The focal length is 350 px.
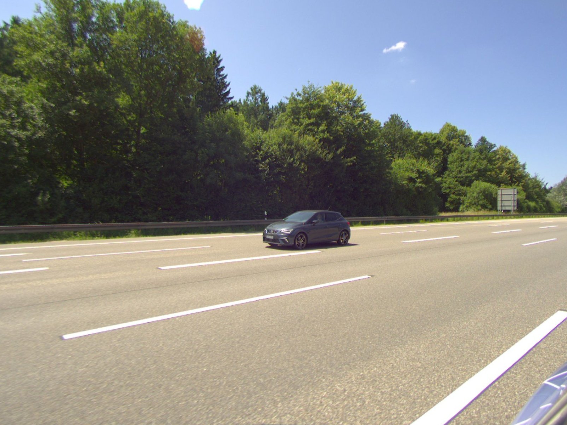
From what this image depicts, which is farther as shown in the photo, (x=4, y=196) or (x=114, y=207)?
(x=114, y=207)

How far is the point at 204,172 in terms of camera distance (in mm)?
24837

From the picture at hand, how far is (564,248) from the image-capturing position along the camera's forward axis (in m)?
14.6

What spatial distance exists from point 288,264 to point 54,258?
691 cm

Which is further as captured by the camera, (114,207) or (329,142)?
(329,142)

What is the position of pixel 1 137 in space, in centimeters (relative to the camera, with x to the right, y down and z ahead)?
(-1594, -410, 1932)

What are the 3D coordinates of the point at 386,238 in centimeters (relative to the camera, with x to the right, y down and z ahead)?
(518, 128, 1791)

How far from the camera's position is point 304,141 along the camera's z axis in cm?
3251

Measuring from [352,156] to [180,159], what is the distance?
20.4m

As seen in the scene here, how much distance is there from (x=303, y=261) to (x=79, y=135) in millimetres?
19308

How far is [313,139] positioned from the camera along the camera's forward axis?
3209 centimetres

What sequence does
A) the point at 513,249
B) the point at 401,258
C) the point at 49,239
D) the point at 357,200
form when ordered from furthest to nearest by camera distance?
1. the point at 357,200
2. the point at 49,239
3. the point at 513,249
4. the point at 401,258

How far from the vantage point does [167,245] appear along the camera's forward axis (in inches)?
536

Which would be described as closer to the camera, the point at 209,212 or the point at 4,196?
the point at 4,196

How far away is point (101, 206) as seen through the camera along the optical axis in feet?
72.8

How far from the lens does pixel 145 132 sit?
25285mm

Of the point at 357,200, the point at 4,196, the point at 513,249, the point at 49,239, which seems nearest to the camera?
the point at 513,249

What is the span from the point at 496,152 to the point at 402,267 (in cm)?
8117

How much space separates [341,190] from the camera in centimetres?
3800

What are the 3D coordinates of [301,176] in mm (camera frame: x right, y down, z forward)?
(1733, -3382, 34056)

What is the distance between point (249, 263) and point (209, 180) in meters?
15.7

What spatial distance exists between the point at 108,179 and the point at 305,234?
15898 mm

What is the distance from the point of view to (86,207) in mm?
22654
